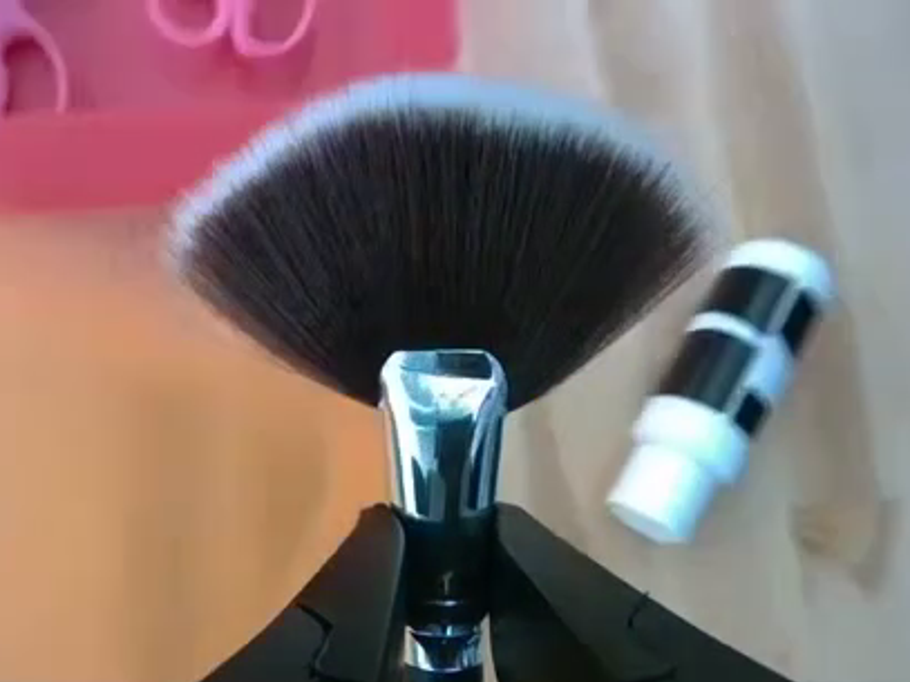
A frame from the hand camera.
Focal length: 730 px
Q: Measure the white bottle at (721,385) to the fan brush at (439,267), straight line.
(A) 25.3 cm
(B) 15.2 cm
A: B
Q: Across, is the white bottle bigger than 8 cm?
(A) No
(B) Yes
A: A
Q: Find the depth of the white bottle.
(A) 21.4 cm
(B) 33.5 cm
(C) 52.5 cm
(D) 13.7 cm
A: A
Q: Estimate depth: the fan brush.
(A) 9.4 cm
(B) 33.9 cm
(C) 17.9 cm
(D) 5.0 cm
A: A
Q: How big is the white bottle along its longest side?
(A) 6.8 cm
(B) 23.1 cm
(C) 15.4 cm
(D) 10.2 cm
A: D
